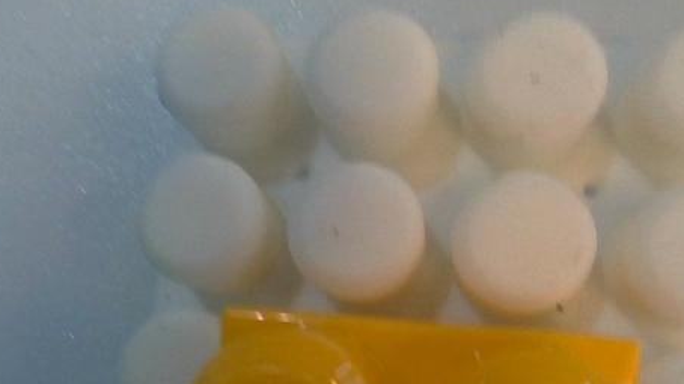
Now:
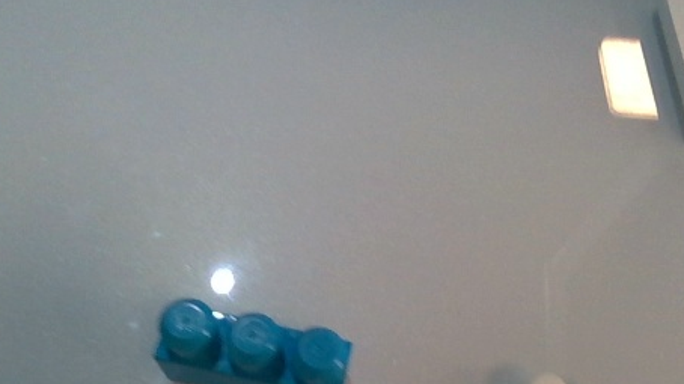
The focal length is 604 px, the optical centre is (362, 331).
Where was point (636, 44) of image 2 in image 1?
out of view
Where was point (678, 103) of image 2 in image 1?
out of view
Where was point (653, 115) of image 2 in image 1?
out of view
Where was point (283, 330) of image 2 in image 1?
out of view
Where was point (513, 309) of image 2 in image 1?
out of view
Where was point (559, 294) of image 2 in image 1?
out of view
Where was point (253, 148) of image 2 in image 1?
out of view
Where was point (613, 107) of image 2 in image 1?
out of view
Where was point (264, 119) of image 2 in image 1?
out of view
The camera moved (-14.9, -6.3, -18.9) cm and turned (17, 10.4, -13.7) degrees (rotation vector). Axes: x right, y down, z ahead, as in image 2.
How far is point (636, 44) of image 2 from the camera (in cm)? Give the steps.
In image 1: out of view, so can't triangulate
Depth: about 47.6 cm
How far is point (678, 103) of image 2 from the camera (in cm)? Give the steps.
In image 1: out of view, so can't triangulate
Depth: about 45.3 cm
